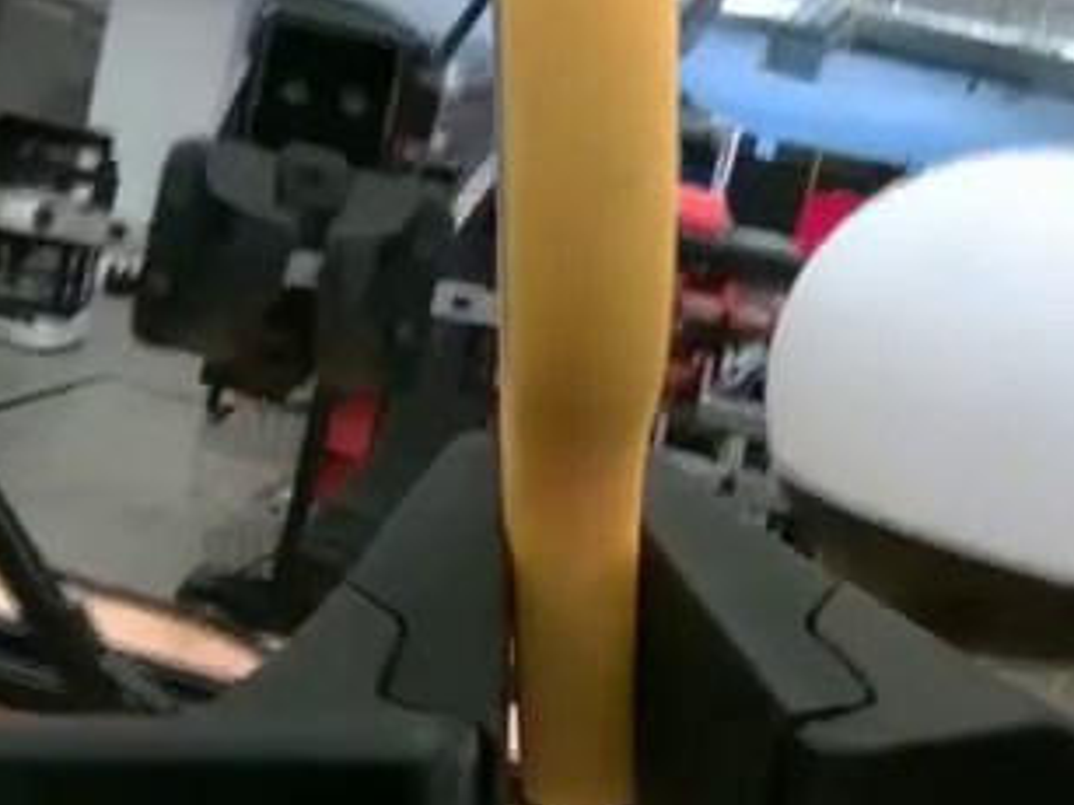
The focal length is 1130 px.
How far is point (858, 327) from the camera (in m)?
0.428
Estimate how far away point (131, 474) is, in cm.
385.5
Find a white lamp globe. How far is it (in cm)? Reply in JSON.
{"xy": [1054, 425], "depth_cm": 37.7}
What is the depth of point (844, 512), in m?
0.413
